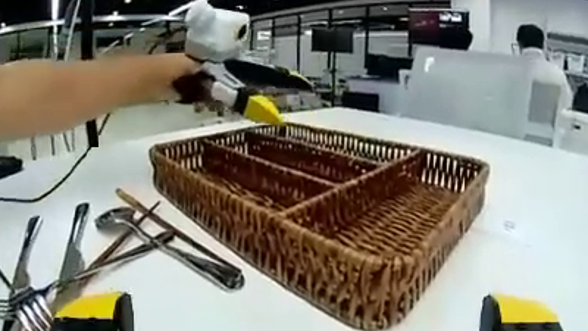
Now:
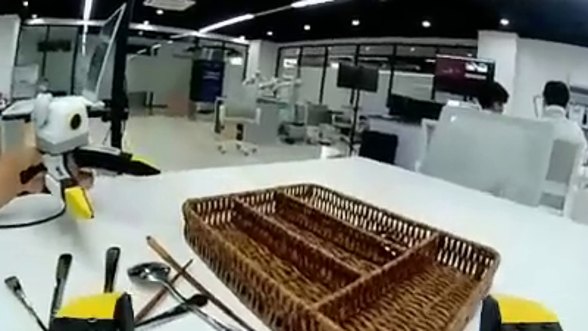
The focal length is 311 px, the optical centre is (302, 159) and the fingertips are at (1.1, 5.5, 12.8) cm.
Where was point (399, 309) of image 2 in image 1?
[383, 227]
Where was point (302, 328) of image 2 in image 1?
[270, 246]
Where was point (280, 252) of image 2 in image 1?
[251, 184]
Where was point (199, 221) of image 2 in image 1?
[165, 161]
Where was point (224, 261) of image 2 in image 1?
[189, 194]
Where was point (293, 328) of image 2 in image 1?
[261, 250]
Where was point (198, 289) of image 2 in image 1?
[165, 227]
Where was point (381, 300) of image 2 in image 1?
[362, 219]
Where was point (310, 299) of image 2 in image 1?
[277, 210]
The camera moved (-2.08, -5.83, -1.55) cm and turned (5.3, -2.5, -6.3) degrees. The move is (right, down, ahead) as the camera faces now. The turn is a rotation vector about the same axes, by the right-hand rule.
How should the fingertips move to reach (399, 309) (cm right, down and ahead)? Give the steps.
Match in image 1: (383, 227)
Lens distortion: too large to triangulate
Depth by eye ≈ 28.3 cm
Right of the camera ≈ 10.0 cm
Down from the camera ≈ 15.4 cm
Offset = (right, down, depth) − fingertips = (10.0, 15.4, 28.3) − (1.1, 5.5, 12.8) = (8.9, 9.9, 15.5) cm
If I closed now, would that point be between the fingertips? no
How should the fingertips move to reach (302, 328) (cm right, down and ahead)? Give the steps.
Match in image 1: (270, 246)
Lens distortion: too large to triangulate
Depth by eye ≈ 22.3 cm
Right of the camera ≈ 0.0 cm
Down from the camera ≈ 13.5 cm
Offset = (right, down, depth) − fingertips = (0.0, 13.5, 22.3) − (1.1, 5.5, 12.8) = (-1.1, 8.0, 9.5) cm
If I closed now, would that point be between the fingertips? no
